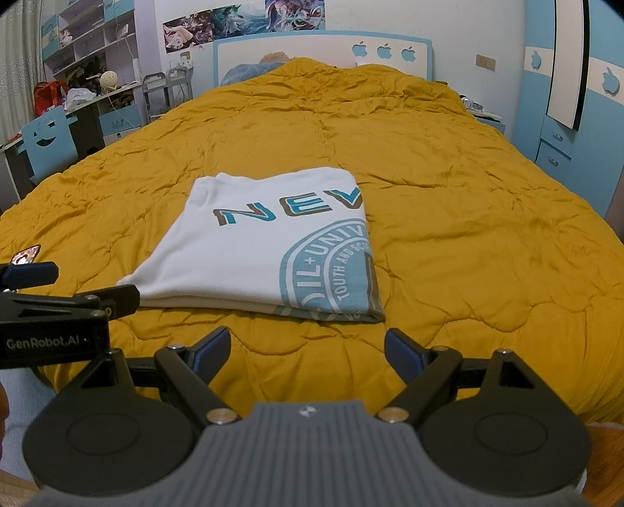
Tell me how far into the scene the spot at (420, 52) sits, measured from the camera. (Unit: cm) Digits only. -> 153.5
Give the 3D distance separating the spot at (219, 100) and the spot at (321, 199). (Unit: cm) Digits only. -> 113.8
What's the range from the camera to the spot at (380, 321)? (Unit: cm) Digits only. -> 24.2
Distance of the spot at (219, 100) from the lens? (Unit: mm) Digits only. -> 1179
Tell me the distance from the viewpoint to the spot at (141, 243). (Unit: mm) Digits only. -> 343
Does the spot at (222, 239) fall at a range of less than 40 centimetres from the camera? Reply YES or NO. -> YES.
